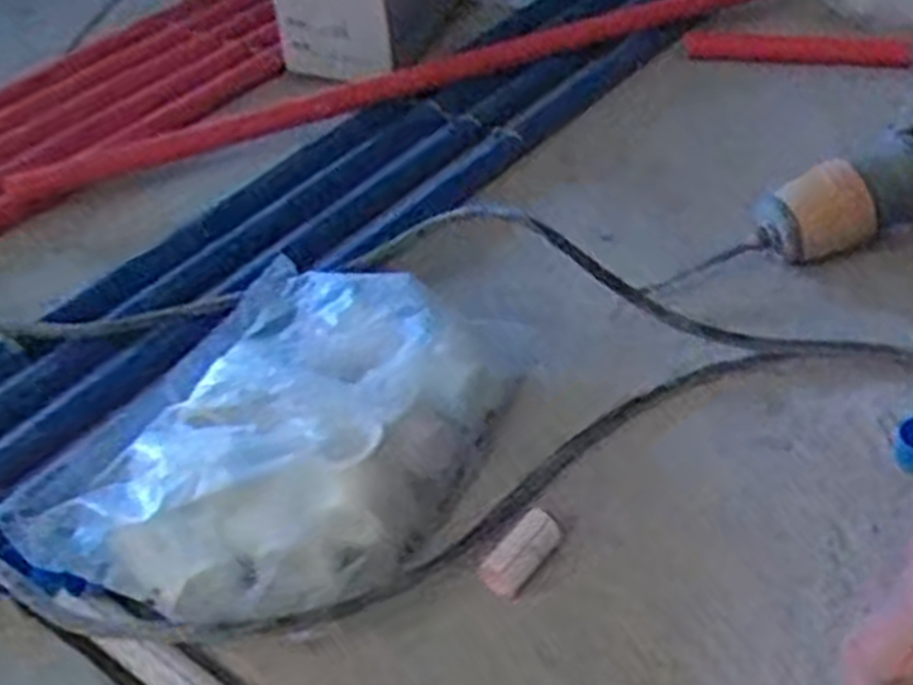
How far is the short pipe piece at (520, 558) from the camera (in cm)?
49.2
